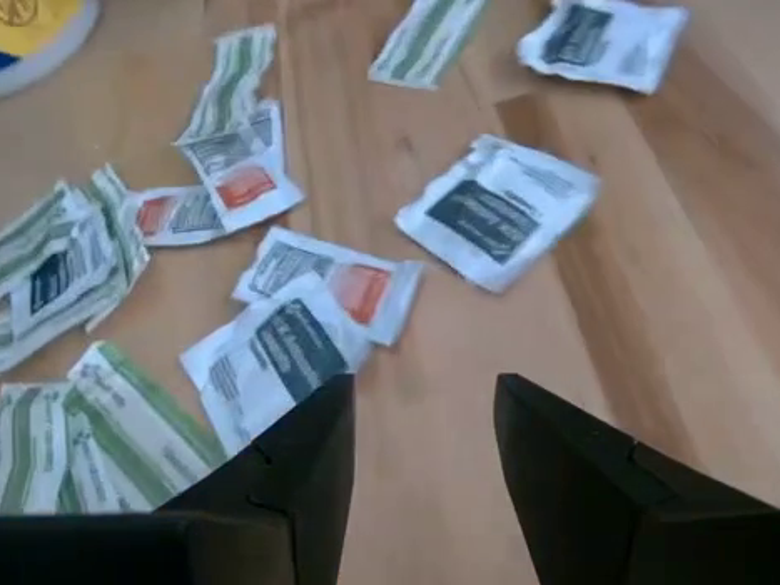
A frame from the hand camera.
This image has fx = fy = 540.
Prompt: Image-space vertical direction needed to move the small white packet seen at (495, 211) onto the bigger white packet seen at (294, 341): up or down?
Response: down

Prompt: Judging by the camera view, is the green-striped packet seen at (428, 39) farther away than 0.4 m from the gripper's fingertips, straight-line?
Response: nope

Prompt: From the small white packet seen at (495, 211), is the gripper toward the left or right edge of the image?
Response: left

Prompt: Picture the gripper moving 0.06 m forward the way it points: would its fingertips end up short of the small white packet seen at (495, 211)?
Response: yep

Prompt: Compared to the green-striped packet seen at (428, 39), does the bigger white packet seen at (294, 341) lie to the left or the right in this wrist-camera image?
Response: left

